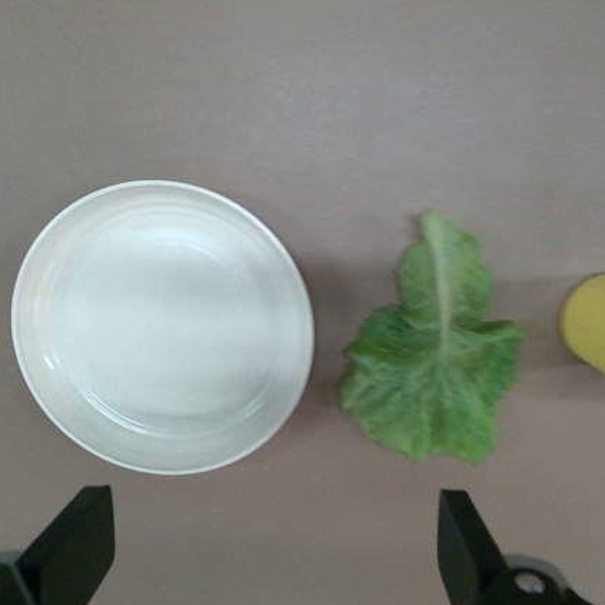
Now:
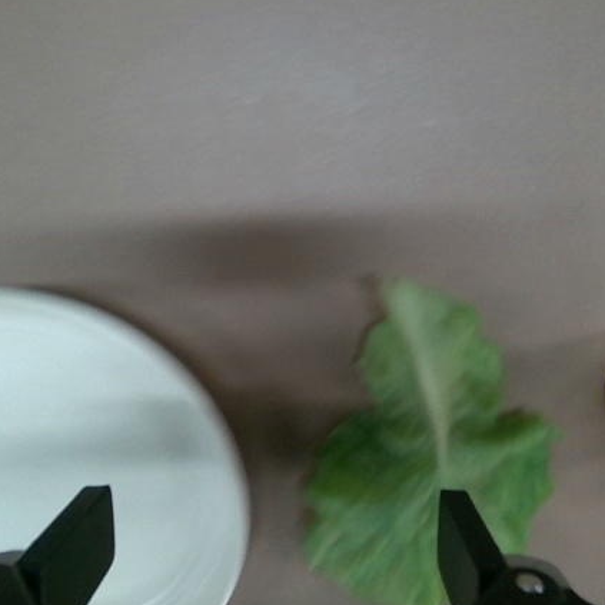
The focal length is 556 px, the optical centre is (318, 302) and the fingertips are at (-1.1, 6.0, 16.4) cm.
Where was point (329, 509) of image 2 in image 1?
[363, 364]
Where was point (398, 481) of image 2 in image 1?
[412, 351]
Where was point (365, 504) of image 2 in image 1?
[388, 364]
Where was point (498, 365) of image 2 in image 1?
[489, 285]
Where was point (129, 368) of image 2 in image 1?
[249, 243]
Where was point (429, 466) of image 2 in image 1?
[434, 344]
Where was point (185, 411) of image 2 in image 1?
[280, 274]
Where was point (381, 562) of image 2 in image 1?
[393, 409]
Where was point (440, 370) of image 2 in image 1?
[450, 276]
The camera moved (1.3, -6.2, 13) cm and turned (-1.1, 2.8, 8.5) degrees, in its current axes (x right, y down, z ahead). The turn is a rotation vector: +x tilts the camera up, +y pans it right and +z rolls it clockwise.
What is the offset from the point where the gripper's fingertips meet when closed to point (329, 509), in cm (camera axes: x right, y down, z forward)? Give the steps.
Same point in image 1: (363, 364)
Lens distortion: small
With the camera's turn undone = (363, 364) rotated by (1.1, -2.8, -8.5) degrees = (344, 348)
Shift in y = 348 - 509 = -161 px
Pixels from centre = 348 - 302 = 46 px
Depth = (focal length × move down - pixels from centre × move ahead) / shift = (556 × (-6.2) - 46 × 13) / (-161) = (-3447.2 - 598) / (-161) = -4045.2 / (-161) = 25.1 cm
Right of the camera = (x - centre x) × depth / focal length = (329 - 318) × 25.1 / 556 = 0.5 cm
Down from the camera = (y - centre y) × depth / focal length = (509 - 302) × 25.1 / 556 = 9.3 cm
From the fingertips = (right, down, depth) - fingertips = (0.5, 9.3, 25.1) - (-1.1, 6.0, 16.4) = (1.6, 3.3, 8.7) cm
Would closing now pinch that exact spot? no
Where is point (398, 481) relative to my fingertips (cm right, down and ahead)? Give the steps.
Same point in image 1: (412, 351)
Lens distortion: small
With the camera's turn undone = (412, 351) rotated by (1.1, -2.8, -8.5) degrees = (390, 328)
Shift in y = 328 - 481 = -153 px
Pixels from centre = 328 - 302 = 26 px
Depth = (focal length × move down - pixels from centre × move ahead) / shift = (556 × (-6.2) - 26 × 13) / (-153) = (-3447.2 - 338) / (-153) = -3785.2 / (-153) = 24.7 cm
Right of the camera = (x - centre x) × depth / focal length = (398 - 318) × 24.7 / 556 = 3.6 cm
Down from the camera = (y - centre y) × depth / focal length = (481 - 302) × 24.7 / 556 = 8.0 cm
From the fingertips = (right, down, depth) - fingertips = (3.6, 8.0, 24.7) - (-1.1, 6.0, 16.4) = (4.7, 2.0, 8.3) cm
Would closing now pinch that exact spot? no
